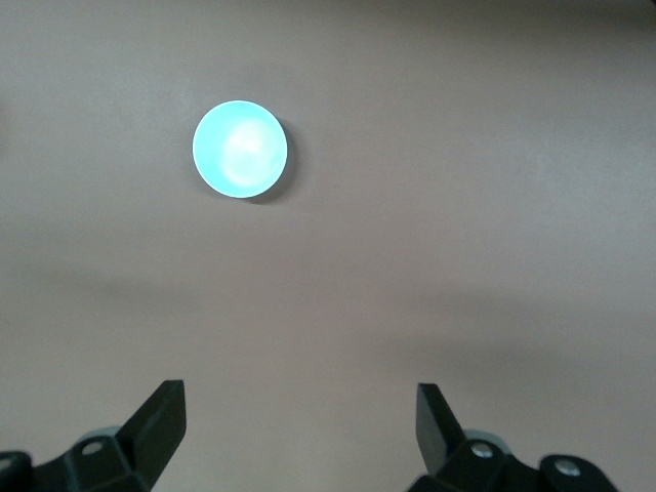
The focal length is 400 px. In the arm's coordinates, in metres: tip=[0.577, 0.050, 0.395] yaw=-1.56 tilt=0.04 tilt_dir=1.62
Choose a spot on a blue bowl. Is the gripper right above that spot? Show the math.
Blue bowl: pixel (240, 142)
Where the gripper would land: (332, 256)
Error right in the picture ~ -0.121 m
Error up in the picture ~ 0.157 m
Picture right, in the arm's axes = (cos(yaw), sin(yaw)) = (cos(-1.56), sin(-1.56)) = (0.011, -1.000)
Picture up, in the arm's axes = (-sin(yaw), cos(yaw)) = (1.000, 0.011)
Move = error right * picture right + error up * picture up = -0.121 * (0.011, -1.000) + 0.157 * (1.000, 0.011) = (0.156, 0.123) m
Target = tip + move = (0.577, 0.050) + (0.156, 0.123) = (0.733, 0.173) m
Distance to move = sqrt(0.156**2 + 0.123**2) = 0.199 m
Lined up (within 0.02 m)? 0.199 >= 0.02, so no
